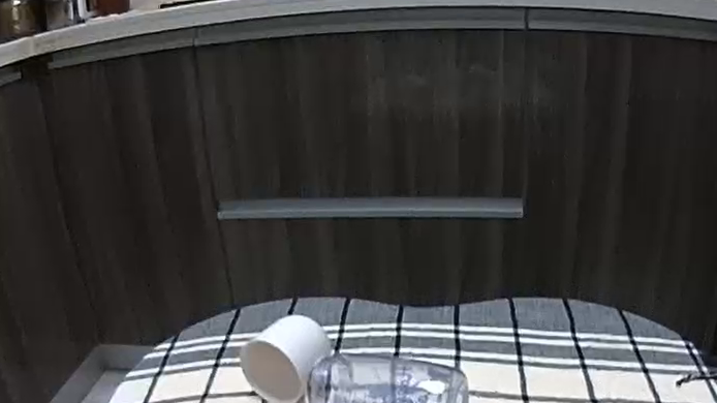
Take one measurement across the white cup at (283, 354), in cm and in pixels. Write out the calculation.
Real size ≈ 8.4 cm
Opposite edges: (261, 396), (305, 317)
Size in pixels = sqrt((305 - 261)^2 + (396 - 317)^2) = 90 px
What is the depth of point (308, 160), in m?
1.15
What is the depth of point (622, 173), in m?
1.12
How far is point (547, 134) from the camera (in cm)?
109.6
